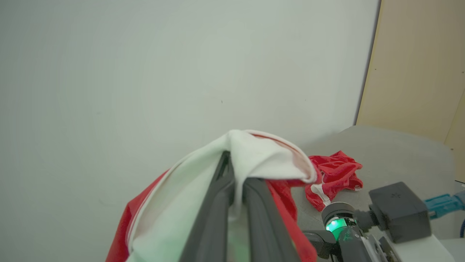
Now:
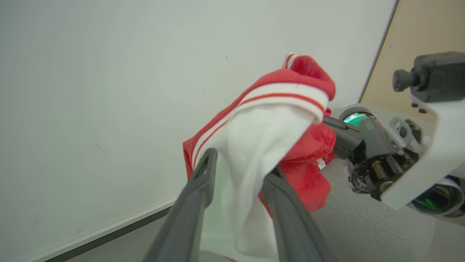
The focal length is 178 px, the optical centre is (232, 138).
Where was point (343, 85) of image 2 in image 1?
[338, 110]
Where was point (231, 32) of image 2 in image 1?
[227, 78]
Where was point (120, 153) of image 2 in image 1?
[125, 201]
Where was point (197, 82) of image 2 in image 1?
[198, 125]
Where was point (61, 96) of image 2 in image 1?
[70, 153]
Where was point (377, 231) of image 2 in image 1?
out of view
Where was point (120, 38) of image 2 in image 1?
[125, 95]
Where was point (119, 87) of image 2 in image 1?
[124, 139]
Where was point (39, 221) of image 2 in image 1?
out of view
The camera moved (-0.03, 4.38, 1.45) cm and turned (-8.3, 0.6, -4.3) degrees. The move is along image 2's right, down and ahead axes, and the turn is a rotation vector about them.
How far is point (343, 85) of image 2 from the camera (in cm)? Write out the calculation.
In image 1: (338, 110)
Lens distortion: small
Corrected for the turn = (338, 110) rotated by (8.3, -0.6, 4.3) degrees = (342, 91)
Disparity in y = 91 − 85 = 6 px, too small to triangulate
Depth ≈ 122.4 cm
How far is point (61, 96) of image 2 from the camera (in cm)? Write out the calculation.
In image 1: (70, 153)
Lens distortion: too large to triangulate
Depth ≈ 38.5 cm
